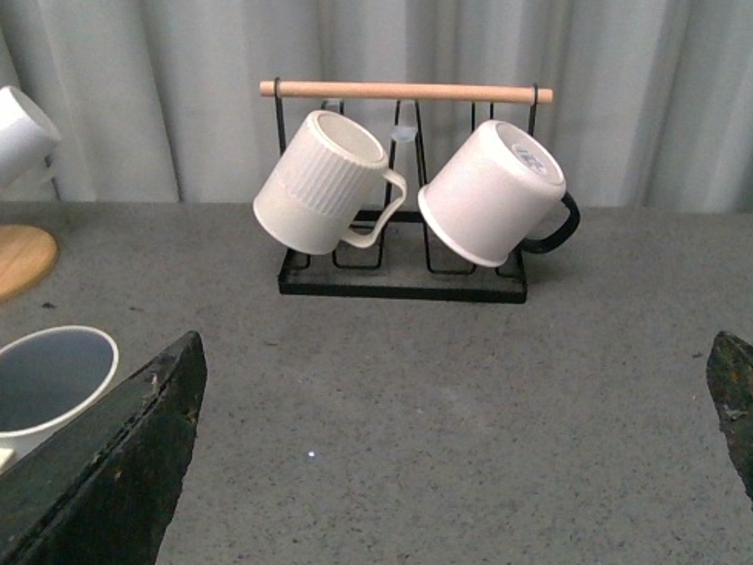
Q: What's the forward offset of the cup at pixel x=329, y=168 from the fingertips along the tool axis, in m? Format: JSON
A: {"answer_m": 0.351}
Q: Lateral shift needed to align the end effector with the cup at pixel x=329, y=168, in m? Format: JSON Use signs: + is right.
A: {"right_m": -0.060}
